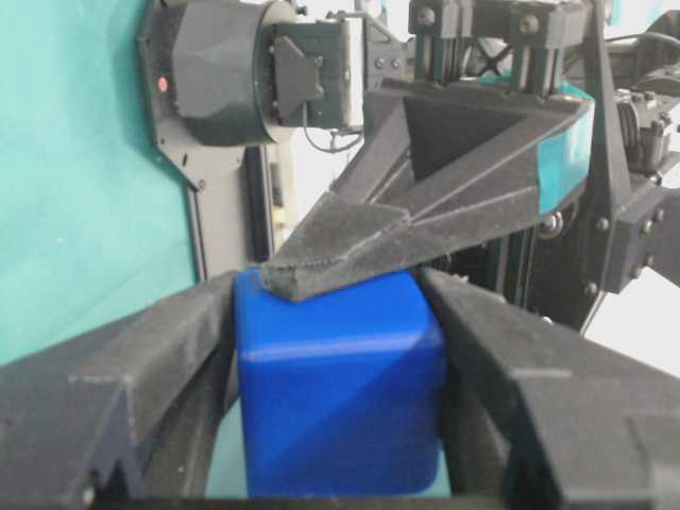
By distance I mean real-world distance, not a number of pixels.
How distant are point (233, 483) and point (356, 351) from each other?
55.0 cm

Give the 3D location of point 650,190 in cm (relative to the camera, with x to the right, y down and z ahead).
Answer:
(10.4, -2.4, 22.7)

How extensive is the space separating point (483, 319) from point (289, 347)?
34mm

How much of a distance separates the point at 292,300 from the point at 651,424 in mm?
72

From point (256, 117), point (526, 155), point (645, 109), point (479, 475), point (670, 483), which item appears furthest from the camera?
point (256, 117)

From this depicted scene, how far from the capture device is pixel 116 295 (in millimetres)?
530

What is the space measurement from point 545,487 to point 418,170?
0.118 metres

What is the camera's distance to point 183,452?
0.122 meters

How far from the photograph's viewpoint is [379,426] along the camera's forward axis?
129 mm

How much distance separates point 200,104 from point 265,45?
0.223 ft

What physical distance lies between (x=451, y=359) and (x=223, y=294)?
4.7 cm

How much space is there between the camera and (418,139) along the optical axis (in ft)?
0.612

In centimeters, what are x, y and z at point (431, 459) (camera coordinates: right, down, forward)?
(1.9, 3.8, 13.4)

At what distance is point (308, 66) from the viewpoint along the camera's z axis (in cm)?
53.2

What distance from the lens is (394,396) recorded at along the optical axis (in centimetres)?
12.7

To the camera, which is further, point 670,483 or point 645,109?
point 645,109

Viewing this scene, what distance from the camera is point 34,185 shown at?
44.0 cm

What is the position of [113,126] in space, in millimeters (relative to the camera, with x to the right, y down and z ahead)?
(-160, -100, 501)

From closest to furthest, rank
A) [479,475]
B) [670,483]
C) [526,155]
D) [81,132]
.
[670,483]
[479,475]
[526,155]
[81,132]

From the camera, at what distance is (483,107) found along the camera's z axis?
175 millimetres

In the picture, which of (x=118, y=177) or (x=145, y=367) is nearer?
(x=145, y=367)

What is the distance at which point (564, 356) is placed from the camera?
0.321 ft

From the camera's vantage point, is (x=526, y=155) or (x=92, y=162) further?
(x=92, y=162)
